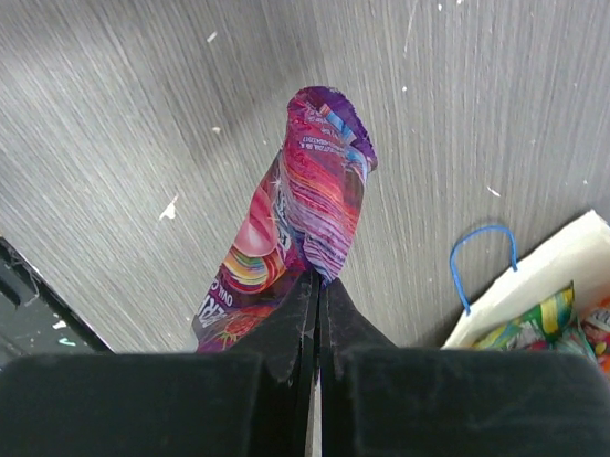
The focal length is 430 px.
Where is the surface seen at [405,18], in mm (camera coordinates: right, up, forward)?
(65, 136, 278)

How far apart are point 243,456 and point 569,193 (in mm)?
505

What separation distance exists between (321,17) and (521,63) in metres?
0.171

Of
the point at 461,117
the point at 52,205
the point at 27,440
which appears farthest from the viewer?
the point at 461,117

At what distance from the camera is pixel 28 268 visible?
29.7cm

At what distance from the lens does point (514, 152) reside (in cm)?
38.4

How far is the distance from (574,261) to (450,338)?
0.188 metres

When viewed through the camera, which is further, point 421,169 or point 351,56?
point 421,169

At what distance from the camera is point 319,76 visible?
0.931 feet

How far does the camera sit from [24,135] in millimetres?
248

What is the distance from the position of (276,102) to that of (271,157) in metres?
0.040

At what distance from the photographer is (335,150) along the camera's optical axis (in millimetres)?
138

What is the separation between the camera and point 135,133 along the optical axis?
0.876 feet

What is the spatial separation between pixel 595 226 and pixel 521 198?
12.3 cm

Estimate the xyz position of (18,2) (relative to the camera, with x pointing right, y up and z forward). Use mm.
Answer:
(-137, 108, 212)

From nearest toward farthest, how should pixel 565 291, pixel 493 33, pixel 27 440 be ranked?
1. pixel 27 440
2. pixel 493 33
3. pixel 565 291

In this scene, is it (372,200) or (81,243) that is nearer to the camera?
(81,243)

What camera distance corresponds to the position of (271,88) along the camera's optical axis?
0.912 feet

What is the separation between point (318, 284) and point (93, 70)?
191 millimetres

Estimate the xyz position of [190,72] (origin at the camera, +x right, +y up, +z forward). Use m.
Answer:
(-0.067, 0.091, 0.257)

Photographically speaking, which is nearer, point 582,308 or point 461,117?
point 461,117

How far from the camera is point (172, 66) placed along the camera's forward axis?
0.252 meters

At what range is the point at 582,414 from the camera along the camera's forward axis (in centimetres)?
3.1
